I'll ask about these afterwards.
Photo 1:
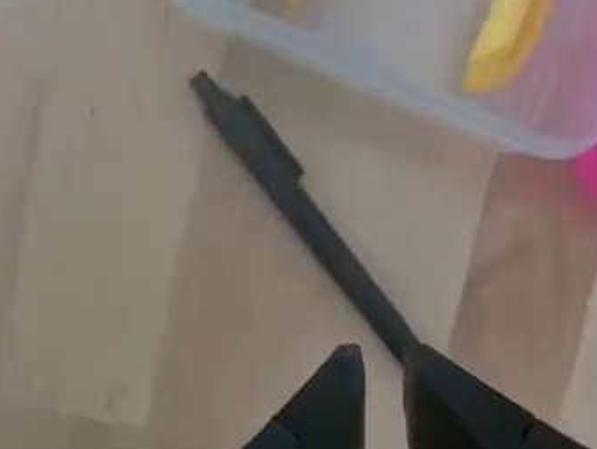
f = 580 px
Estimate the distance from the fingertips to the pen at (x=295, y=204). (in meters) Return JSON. {"answer_m": 0.084}
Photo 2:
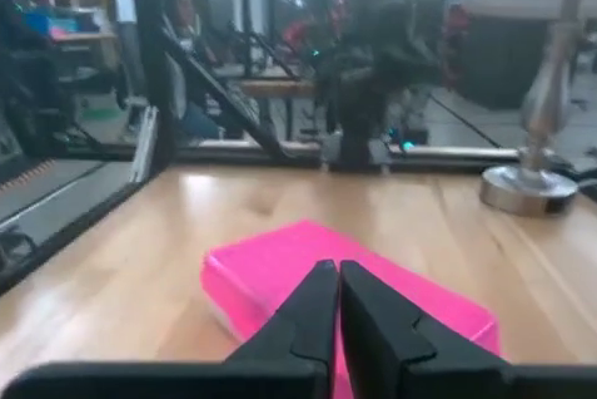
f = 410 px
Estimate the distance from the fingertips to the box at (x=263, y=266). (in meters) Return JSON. {"answer_m": 0.220}
